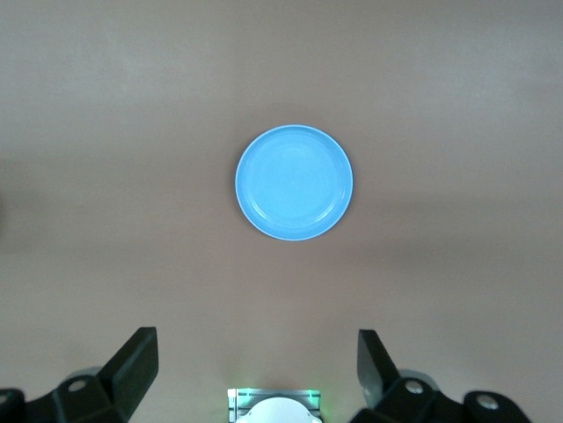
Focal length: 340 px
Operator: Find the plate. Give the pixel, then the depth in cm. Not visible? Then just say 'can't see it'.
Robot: (294, 182), 58.9 cm
